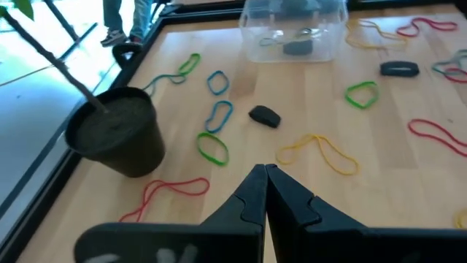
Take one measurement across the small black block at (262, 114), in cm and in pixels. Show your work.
Actual size: about 5.0 cm
Opposite edges: (252, 109), (279, 123)
Size in the image = sqrt((279 - 252)^2 + (123 - 109)^2) = 30 px
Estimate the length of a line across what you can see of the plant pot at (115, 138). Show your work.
Actual size: about 11.6 cm
Opposite edges: (105, 164), (138, 89)
Size in the image = sqrt((138 - 105)^2 + (164 - 89)^2) = 82 px
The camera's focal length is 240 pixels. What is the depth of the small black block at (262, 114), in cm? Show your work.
Depth = focal length * actual size / size in the image = 240 * 5.0 / 30 = 40.0 cm
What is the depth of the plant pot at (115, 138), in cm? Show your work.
Depth = focal length * actual size / size in the image = 240 * 11.6 / 82 = 34.0 cm
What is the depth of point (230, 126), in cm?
40.4
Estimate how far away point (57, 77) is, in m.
2.23
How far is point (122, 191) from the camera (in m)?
0.36
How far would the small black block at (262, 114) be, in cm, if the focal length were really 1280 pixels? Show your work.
Depth = focal length * actual size / size in the image = 1280 * 5.0 / 30 = 213.3 cm
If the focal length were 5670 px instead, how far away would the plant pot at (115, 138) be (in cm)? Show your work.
Depth = focal length * actual size / size in the image = 5670 * 11.6 / 82 = 802.1 cm
